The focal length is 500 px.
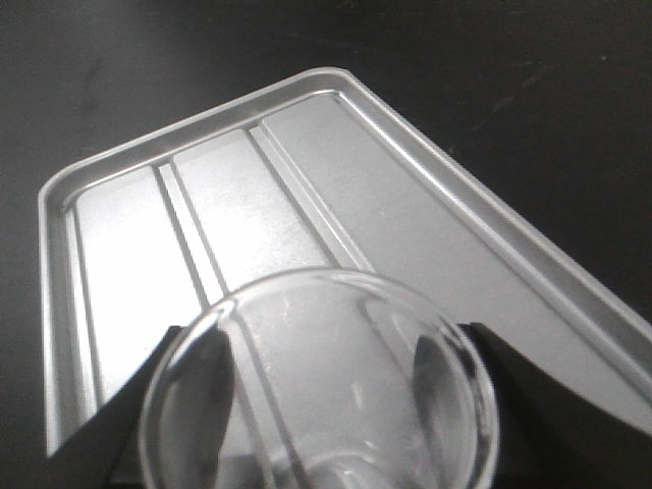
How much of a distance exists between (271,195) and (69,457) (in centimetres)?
13.6

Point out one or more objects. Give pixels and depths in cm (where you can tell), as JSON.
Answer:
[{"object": "ribbed tray", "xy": [133, 234], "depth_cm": 20.0}, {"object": "beaker", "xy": [318, 388]}]

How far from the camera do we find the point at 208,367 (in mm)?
104

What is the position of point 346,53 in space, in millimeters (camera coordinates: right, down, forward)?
(12, -99, 284)

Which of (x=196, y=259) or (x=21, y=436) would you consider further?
(x=196, y=259)

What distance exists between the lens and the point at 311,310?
114mm

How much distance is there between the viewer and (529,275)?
0.150 m

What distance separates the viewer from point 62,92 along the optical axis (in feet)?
1.038

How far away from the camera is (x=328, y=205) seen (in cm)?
18.9

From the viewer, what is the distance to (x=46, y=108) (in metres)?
0.305

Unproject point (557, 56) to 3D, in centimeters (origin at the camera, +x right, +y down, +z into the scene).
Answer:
(11.0, -8.2, 24.0)

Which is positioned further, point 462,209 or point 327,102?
point 327,102

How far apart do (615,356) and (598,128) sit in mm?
104

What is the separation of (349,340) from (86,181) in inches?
6.45

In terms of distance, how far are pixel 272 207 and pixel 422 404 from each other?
0.106 metres

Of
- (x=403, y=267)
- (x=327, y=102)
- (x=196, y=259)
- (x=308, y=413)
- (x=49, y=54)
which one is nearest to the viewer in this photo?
(x=308, y=413)

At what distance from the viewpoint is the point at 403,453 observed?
113mm

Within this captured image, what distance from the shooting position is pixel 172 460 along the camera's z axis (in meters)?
0.083
